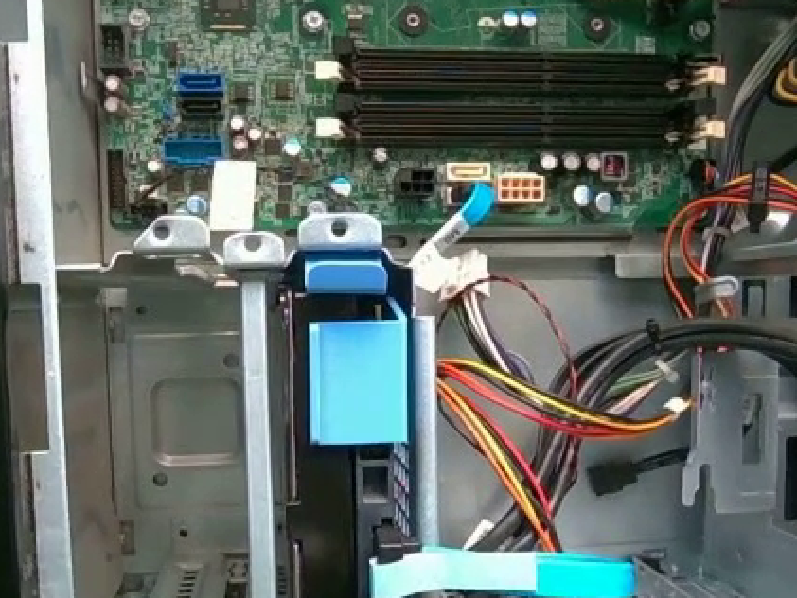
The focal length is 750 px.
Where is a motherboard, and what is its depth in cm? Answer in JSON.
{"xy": [398, 52], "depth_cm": 28.5}
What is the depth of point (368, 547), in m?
0.165
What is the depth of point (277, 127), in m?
0.286
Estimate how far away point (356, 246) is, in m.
0.154
